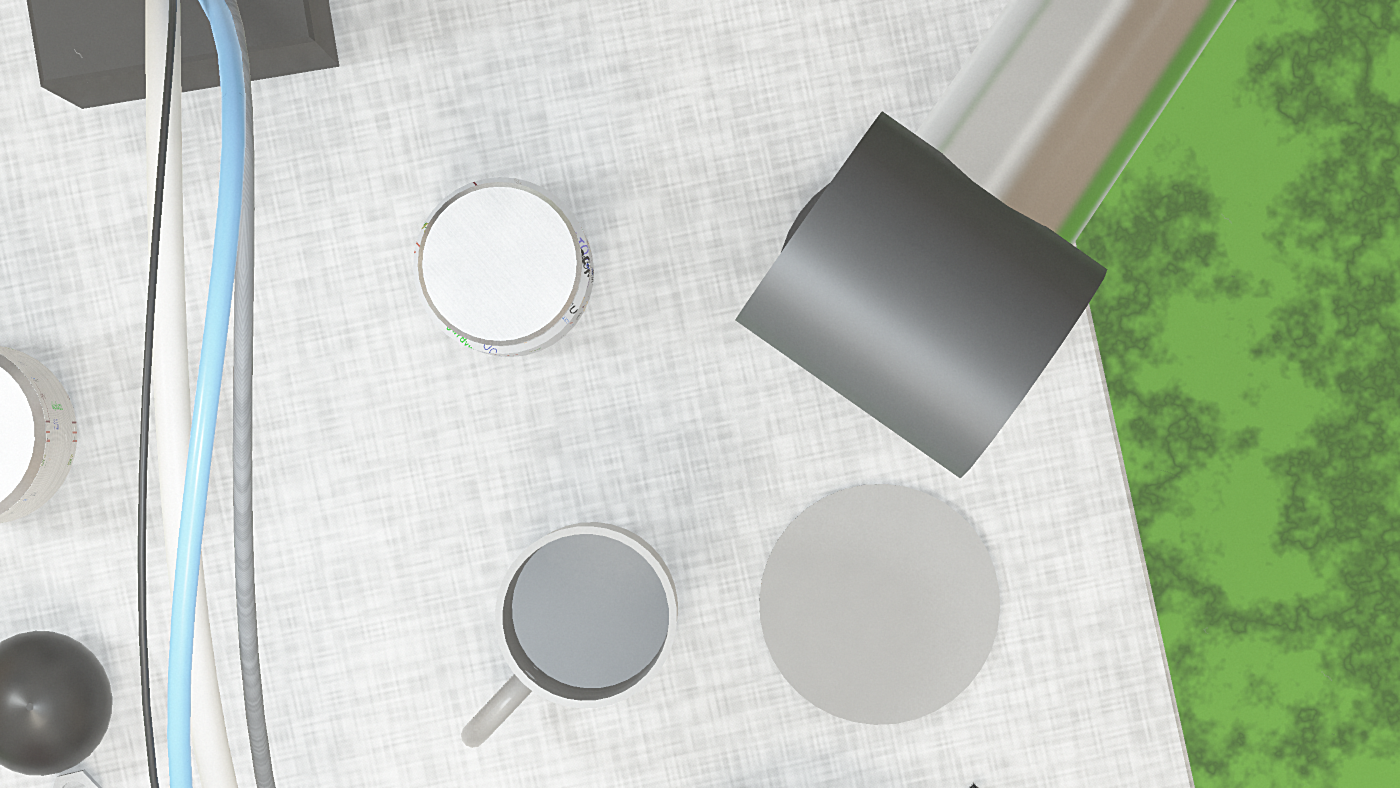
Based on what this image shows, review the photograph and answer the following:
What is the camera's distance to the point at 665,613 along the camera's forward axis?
2123mm

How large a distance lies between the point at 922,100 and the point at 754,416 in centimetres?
14.8

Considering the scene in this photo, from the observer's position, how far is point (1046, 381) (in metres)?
2.128

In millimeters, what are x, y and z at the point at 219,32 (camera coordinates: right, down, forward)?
(-176, -132, 1877)

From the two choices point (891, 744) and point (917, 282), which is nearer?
point (917, 282)

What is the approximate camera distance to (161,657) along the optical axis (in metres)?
2.127

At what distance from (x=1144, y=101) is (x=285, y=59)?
58.3 cm

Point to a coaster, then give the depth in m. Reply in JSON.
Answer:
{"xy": [879, 604], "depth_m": 2.123}

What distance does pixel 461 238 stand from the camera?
202.4 cm

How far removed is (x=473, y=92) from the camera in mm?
2129

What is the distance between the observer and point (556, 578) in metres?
2.123

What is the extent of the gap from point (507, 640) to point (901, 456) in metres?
0.198

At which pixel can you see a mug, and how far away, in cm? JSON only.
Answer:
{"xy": [580, 622], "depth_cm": 212.3}

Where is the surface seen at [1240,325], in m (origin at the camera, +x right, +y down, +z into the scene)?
(0.301, -0.038, 2.861)

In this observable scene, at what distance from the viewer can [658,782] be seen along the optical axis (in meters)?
2.126

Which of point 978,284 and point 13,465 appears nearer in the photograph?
point 978,284

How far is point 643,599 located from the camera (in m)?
2.123

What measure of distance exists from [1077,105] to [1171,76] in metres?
0.049

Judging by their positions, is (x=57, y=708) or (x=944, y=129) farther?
(x=57, y=708)
